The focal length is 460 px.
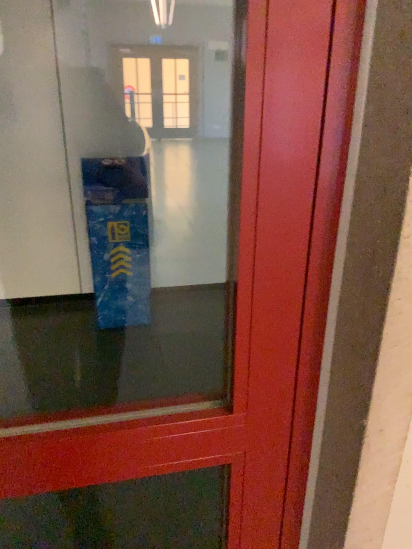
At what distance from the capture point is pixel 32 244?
47.1 inches

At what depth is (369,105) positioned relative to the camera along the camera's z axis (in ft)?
1.70

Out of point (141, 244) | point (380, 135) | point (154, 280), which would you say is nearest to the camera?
point (380, 135)

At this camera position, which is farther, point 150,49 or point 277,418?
point 150,49

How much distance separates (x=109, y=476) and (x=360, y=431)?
0.36 metres

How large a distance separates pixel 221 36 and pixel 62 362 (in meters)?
2.27

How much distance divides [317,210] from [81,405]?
2.10m

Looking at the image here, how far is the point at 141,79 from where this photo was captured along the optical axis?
2.94 m

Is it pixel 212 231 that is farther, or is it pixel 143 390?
pixel 212 231

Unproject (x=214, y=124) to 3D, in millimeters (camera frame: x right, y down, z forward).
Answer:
(66, -1000, 3184)

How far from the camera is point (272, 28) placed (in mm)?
480

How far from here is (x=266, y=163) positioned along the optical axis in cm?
53

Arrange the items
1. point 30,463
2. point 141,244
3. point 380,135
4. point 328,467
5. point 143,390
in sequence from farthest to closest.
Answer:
point 143,390, point 141,244, point 328,467, point 30,463, point 380,135

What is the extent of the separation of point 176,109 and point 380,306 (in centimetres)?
277

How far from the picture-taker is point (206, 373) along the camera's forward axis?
8.70 ft

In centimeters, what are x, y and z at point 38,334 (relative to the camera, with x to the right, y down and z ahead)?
(-106, 42, 291)

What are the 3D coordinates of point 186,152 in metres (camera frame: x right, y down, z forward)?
(-0.13, -0.81, 3.19)

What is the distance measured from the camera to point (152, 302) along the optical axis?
3.40 meters

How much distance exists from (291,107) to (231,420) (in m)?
0.43

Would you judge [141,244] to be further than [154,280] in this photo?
No

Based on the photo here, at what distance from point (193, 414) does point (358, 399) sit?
23 centimetres

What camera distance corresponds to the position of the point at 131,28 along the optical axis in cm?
281

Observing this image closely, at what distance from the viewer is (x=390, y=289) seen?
0.55 m
